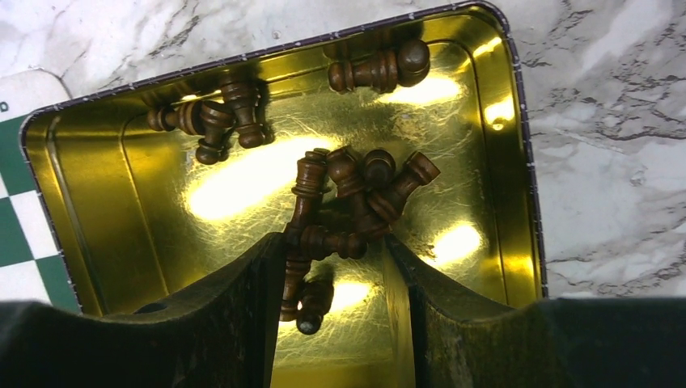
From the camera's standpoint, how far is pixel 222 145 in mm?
167

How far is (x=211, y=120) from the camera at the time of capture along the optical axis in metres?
0.150

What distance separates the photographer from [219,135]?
158mm

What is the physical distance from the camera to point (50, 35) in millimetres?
171

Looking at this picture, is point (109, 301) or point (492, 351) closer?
point (492, 351)

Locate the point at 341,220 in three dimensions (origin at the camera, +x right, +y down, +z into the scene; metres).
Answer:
(-0.002, 0.012, 0.169)

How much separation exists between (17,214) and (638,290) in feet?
1.055

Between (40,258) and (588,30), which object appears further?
(40,258)

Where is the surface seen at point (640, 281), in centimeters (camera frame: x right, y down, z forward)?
(13.9, 4.0, 16.3)

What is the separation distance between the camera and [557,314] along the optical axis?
33 millimetres

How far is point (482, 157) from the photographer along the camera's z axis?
0.155 meters

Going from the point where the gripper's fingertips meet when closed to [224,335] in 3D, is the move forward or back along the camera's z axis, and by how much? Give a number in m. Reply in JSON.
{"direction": "back", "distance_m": 0.072}

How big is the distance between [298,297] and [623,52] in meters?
0.177

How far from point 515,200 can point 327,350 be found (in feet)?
0.404

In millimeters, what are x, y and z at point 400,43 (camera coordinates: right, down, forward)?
(21, -58, 133)

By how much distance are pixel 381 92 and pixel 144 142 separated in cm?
11.7

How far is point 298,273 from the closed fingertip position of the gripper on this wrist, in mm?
26

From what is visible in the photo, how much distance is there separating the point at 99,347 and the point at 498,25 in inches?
4.61

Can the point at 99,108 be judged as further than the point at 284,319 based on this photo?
No

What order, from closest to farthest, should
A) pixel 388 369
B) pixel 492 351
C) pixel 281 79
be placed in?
pixel 492 351, pixel 281 79, pixel 388 369

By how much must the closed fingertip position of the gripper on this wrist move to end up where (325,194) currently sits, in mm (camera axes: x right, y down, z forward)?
(-4, -20, 18)

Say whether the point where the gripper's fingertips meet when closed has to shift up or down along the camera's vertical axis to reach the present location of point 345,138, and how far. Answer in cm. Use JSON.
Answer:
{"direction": "up", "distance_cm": 4.5}

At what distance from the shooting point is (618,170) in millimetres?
154

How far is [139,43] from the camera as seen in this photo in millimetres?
167

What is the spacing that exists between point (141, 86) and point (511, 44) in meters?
0.116

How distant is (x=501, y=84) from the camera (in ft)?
0.380

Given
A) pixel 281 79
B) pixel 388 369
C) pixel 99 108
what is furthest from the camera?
pixel 388 369
